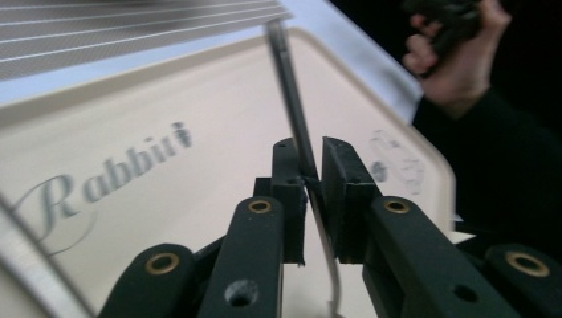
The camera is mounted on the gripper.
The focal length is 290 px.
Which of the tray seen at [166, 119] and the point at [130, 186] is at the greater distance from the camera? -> the tray seen at [166, 119]
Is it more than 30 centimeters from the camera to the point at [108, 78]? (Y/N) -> N
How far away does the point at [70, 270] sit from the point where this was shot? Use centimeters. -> 11.6 centimeters
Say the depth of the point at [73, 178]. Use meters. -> 0.135 meters
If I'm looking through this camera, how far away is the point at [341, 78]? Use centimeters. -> 36.4 centimeters
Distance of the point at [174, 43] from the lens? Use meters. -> 0.236 meters
